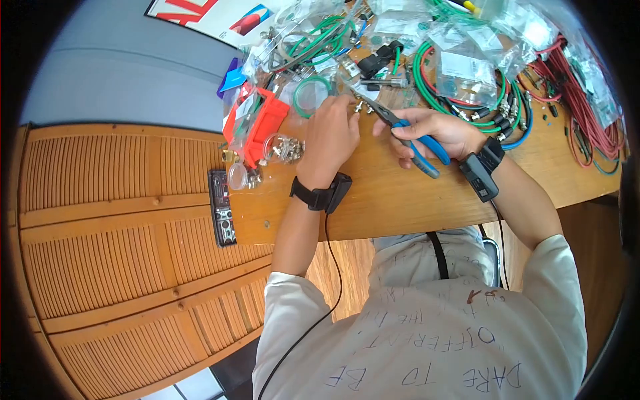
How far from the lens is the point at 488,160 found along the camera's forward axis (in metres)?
0.218

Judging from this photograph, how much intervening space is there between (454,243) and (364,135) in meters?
0.325

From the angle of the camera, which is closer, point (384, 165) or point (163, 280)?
point (384, 165)

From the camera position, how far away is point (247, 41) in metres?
0.413

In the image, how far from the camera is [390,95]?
0.326 m

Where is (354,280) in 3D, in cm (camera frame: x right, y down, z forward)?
(19.3, 45.4, 122.3)

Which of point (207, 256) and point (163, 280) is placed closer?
point (163, 280)

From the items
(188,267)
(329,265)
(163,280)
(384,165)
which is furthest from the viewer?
(329,265)

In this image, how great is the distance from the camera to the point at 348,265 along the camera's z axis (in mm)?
1219

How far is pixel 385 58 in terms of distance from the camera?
0.980ft

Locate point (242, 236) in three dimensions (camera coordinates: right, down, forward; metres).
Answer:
(-0.237, 0.084, 0.566)

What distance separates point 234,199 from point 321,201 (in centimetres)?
36.6

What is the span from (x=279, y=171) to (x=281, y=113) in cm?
13.9

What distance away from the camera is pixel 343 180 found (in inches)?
13.02

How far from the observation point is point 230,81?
0.533 m

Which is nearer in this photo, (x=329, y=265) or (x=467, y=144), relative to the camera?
(x=467, y=144)

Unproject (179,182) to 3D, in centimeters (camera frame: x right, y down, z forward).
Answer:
(-67.3, -11.7, 78.5)

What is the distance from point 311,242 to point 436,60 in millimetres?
407

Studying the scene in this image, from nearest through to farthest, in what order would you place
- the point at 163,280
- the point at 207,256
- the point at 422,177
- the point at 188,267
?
the point at 422,177, the point at 163,280, the point at 188,267, the point at 207,256

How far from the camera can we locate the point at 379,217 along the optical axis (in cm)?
36.7

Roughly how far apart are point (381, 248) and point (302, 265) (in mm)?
249

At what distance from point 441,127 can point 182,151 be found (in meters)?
1.030

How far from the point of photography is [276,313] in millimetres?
285
